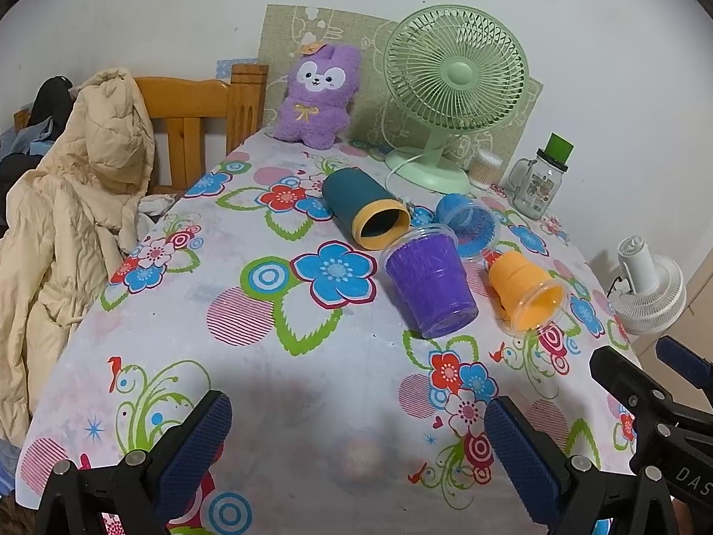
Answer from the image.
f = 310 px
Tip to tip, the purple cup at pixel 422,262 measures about ninety-three millimetres.
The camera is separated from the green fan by three hundred nine millimetres.
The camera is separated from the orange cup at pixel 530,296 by two hundred sixty millimetres.
